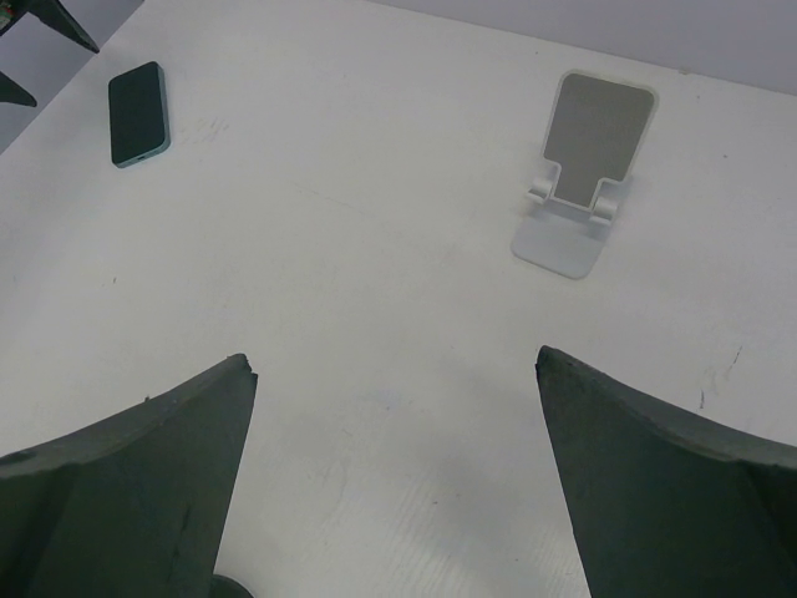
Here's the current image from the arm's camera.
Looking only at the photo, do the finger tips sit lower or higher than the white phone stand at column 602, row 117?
Lower
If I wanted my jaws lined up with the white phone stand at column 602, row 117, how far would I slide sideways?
13.7 cm right
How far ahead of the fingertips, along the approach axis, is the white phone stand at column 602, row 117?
Roughly 22.3 cm
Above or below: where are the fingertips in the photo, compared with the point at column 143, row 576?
Above
